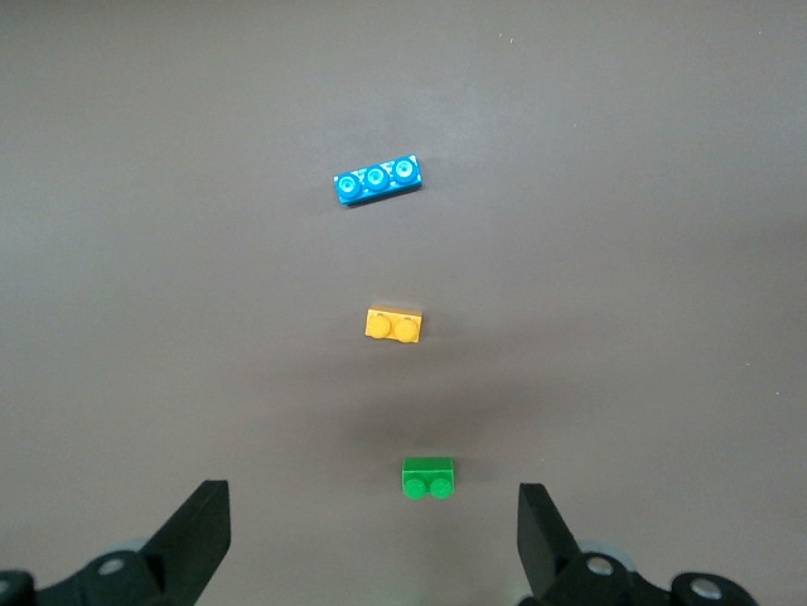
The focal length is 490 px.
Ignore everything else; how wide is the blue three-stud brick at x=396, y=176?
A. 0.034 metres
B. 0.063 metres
A

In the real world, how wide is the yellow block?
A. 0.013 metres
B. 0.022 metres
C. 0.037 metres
C

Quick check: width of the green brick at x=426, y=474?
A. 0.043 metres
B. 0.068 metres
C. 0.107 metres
A

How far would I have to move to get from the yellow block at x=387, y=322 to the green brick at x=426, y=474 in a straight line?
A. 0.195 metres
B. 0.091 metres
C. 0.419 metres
A

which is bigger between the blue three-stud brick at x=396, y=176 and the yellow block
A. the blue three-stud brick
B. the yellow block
A

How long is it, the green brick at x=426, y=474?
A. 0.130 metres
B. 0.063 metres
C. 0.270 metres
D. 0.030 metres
B

